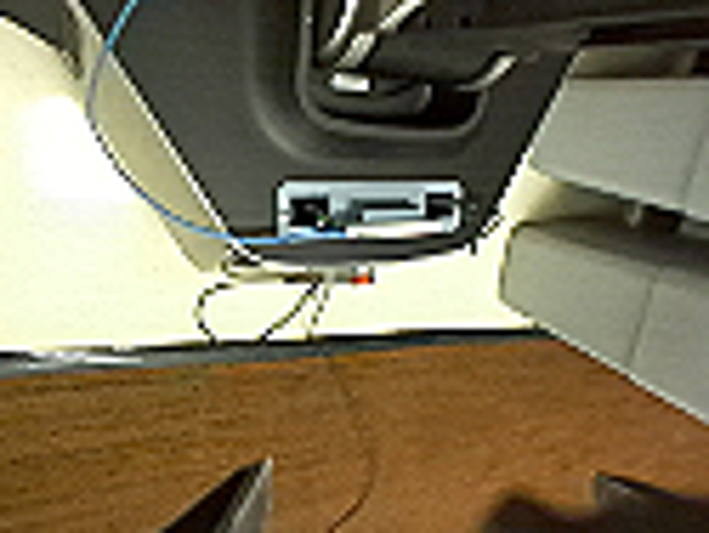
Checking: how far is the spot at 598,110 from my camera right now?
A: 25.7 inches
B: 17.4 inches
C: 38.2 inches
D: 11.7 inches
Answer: C
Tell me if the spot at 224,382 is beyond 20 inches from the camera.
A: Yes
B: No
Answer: A
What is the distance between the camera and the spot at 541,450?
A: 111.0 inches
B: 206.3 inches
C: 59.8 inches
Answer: C
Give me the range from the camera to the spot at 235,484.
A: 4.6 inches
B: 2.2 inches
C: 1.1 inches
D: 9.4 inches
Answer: A
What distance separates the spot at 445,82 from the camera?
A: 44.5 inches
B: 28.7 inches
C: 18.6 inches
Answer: C
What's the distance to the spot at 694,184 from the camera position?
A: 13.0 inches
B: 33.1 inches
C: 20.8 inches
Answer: B
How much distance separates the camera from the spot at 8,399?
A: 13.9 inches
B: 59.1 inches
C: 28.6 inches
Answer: C
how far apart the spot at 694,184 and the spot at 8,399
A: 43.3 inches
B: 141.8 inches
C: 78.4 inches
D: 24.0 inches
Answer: A
